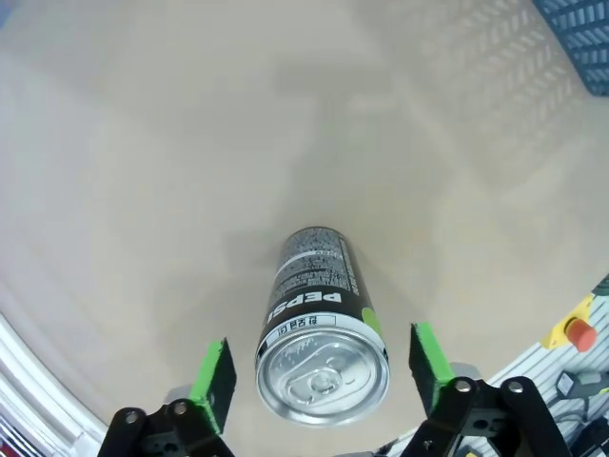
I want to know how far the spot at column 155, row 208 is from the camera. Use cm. Close to 24.4 cm.
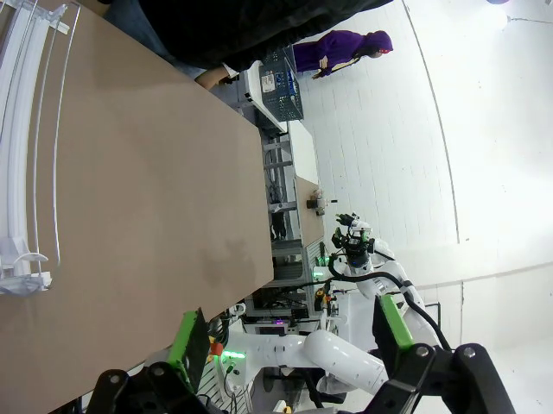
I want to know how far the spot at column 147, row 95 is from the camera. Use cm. Close to 54.1 cm.
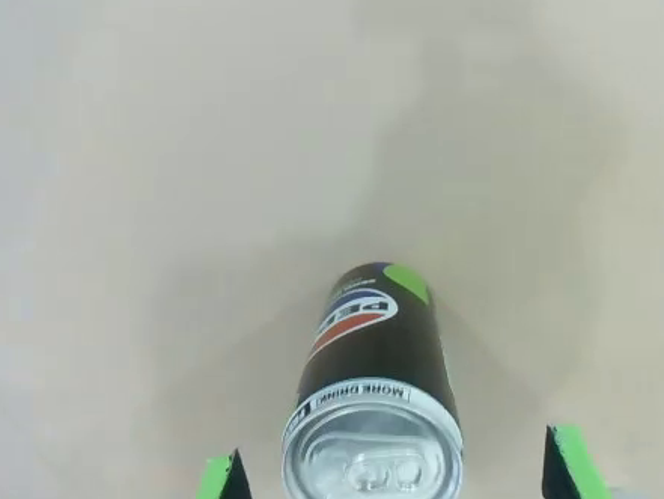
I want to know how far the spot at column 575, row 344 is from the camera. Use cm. Close to 27.0 cm.
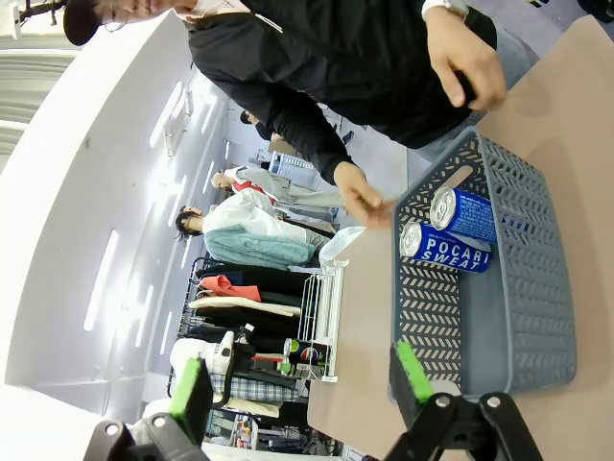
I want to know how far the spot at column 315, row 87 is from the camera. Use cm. Close to 65.3 cm.
